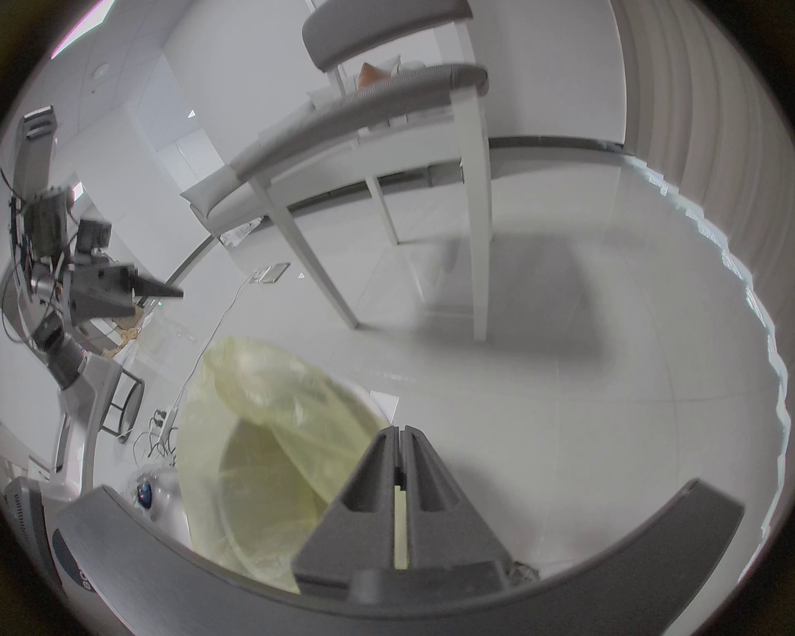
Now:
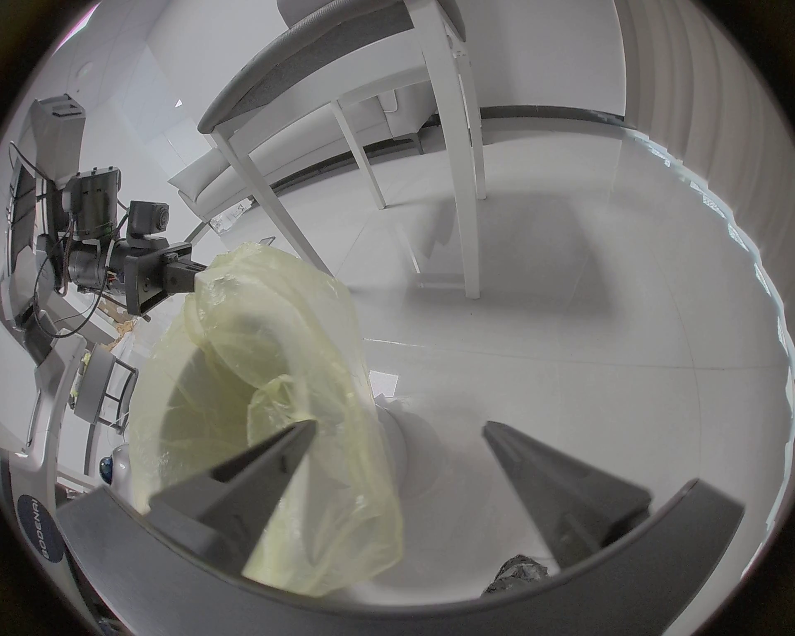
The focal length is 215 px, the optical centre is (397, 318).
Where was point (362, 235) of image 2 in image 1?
[378, 271]
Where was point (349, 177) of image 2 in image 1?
[362, 205]
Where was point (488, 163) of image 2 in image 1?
[495, 203]
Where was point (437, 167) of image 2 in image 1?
[447, 203]
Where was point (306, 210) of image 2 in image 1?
[322, 238]
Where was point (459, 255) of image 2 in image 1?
[468, 299]
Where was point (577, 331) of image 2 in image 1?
[569, 372]
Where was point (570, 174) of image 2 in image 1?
[571, 213]
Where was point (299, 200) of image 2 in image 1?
[313, 225]
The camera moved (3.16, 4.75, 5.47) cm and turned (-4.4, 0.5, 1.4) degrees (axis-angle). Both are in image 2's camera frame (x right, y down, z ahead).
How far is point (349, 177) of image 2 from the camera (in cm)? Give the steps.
Same point in image 1: (362, 205)
Lens distortion: too large to triangulate
Depth by eye ~ 104.8 cm
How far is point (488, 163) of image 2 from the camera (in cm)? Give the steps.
Same point in image 1: (495, 203)
Lens distortion: too large to triangulate
Depth by eye ~ 68.2 cm
